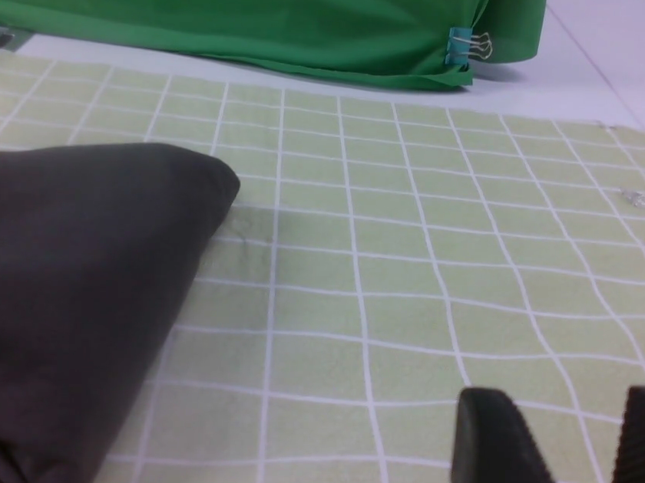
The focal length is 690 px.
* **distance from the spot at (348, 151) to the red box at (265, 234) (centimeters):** no red box visible
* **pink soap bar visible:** no
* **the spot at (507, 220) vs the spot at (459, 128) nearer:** spot at (507, 220)
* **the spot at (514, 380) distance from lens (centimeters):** 35.1
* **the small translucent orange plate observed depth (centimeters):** not visible
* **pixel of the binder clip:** (464, 43)
